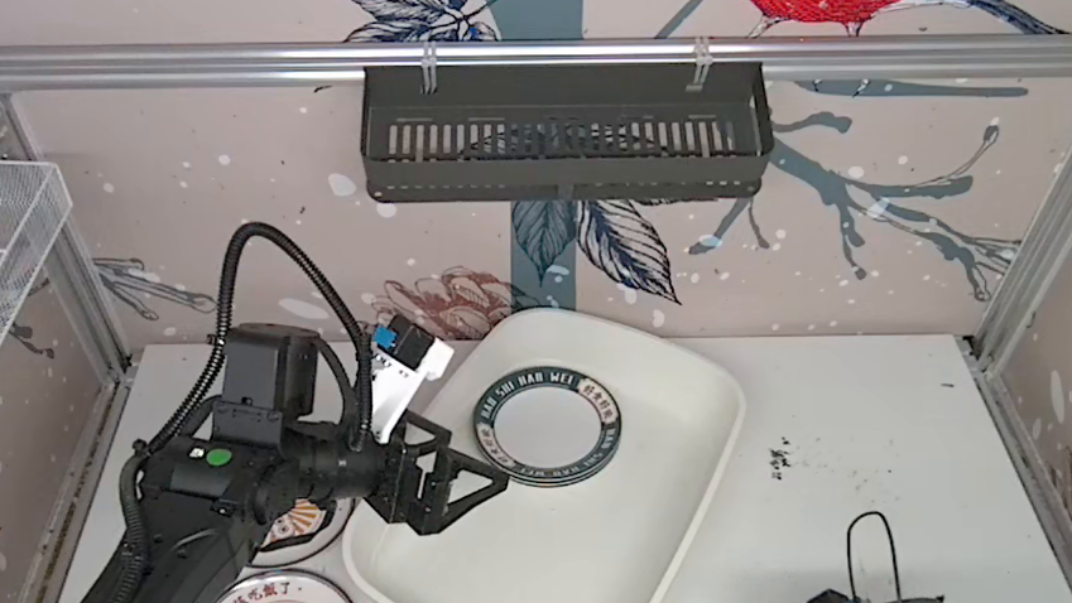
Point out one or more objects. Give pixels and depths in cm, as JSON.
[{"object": "black hanging wire basket", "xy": [482, 140], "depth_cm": 107.0}]
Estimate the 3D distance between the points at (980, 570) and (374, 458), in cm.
71.8
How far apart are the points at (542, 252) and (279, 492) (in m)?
0.659
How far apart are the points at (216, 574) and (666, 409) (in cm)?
69.1
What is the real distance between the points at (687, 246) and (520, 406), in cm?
29.5
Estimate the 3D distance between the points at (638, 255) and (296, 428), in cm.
64.5
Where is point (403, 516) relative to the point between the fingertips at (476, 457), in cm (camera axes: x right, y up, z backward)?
-5.3, -4.2, 8.0
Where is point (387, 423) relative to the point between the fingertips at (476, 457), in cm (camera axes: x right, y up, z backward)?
-6.5, 2.8, 8.2
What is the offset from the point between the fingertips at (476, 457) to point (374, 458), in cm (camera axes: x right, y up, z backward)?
-7.4, 0.2, 8.3
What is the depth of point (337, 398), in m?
0.642
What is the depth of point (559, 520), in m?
1.061
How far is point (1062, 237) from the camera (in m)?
1.106
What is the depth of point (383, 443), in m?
0.696
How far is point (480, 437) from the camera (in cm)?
110.5
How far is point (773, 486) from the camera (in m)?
1.100
